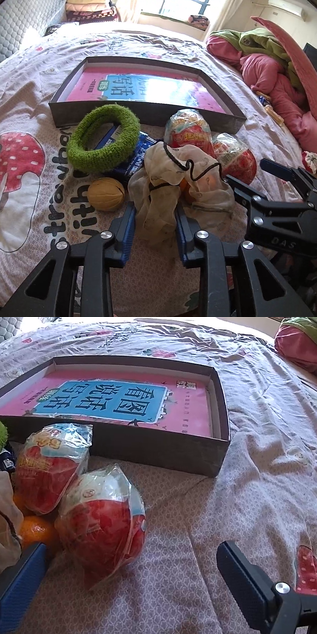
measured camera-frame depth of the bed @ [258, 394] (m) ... 0.333
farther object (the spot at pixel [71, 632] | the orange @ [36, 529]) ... orange @ [36, 529]
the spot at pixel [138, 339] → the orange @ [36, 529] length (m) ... 0.576
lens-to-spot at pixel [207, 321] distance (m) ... 0.931
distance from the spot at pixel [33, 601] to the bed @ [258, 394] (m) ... 0.410
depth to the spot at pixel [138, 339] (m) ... 0.514
